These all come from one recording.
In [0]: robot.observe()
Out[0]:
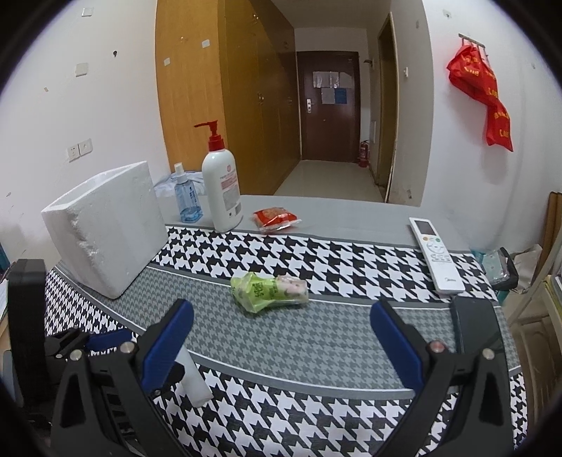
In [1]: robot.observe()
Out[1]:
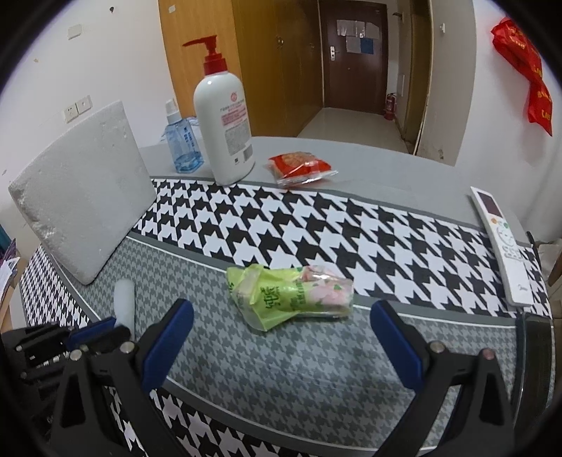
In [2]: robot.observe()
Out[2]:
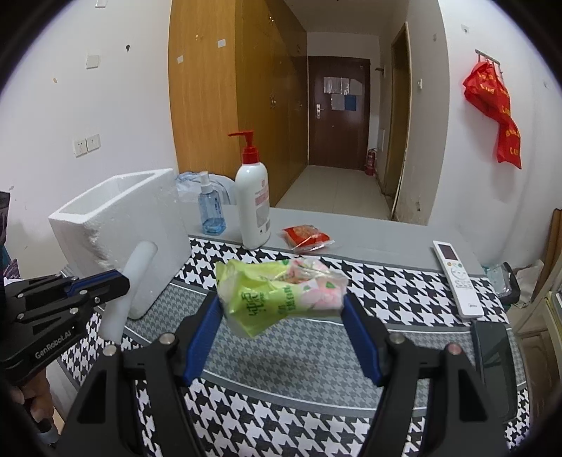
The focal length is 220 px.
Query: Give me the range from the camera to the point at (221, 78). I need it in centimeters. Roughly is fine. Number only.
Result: 108
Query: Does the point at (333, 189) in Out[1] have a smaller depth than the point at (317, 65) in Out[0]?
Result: yes
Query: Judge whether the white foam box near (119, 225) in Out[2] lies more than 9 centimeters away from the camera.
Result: yes
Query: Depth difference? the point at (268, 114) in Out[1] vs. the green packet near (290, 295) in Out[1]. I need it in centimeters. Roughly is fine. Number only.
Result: 133
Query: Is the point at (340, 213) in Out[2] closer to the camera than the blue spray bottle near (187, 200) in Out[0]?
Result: no
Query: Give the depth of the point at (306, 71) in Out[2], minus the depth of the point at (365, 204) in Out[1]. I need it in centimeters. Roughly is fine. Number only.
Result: 251
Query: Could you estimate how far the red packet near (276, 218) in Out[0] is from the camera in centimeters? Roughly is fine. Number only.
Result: 36
